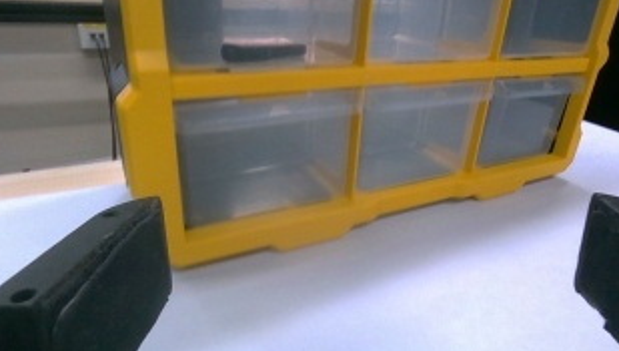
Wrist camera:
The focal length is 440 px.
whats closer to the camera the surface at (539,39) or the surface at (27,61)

the surface at (539,39)

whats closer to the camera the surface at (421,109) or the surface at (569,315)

the surface at (569,315)

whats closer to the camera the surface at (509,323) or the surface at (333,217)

the surface at (509,323)

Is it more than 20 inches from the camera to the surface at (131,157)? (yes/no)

no

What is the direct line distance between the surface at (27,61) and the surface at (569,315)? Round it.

55 inches

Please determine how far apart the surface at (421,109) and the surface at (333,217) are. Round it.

4 inches

